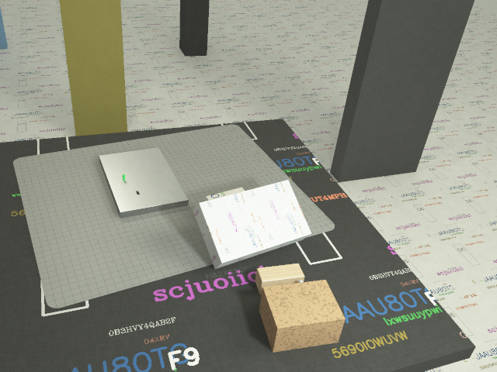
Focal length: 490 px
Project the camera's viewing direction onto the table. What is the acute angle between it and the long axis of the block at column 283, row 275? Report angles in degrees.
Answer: 72
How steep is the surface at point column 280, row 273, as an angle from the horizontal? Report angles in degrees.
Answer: 0
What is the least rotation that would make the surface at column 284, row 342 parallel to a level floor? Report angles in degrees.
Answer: 90
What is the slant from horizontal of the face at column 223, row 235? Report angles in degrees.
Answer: 33
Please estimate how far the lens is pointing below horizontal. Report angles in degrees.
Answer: 35
